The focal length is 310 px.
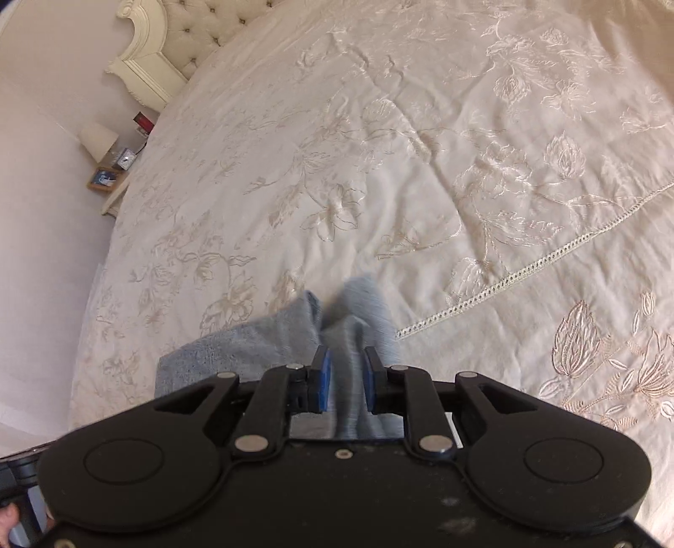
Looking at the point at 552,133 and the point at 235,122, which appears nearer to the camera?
the point at 552,133

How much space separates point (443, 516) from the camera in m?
0.038

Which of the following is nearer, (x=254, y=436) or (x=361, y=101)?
(x=254, y=436)

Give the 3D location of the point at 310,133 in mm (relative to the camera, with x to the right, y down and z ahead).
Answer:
(-55, -219, 437)

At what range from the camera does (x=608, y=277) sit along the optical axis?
0.590 ft

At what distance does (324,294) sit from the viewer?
0.956ft

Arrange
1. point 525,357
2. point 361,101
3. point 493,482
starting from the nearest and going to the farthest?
point 493,482 < point 525,357 < point 361,101

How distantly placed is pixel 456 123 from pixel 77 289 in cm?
176.6

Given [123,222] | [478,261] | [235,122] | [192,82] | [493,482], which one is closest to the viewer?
[493,482]

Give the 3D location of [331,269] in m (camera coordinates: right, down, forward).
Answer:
(-0.015, -0.008, 0.301)

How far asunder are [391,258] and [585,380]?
19.2 cm

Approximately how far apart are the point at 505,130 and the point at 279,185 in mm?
296

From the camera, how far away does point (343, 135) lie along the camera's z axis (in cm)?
39.6

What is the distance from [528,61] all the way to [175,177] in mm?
774

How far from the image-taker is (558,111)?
0.256 m

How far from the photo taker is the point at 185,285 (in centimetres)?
40.6

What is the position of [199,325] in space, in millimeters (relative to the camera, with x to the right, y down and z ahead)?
(-182, 58, 353)

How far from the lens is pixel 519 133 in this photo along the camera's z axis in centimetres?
27.0

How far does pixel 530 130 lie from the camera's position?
0.870 feet

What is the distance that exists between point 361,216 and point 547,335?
0.207 m

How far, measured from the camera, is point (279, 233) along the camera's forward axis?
359 mm

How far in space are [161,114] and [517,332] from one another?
177.7 cm

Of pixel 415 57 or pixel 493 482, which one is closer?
pixel 493 482
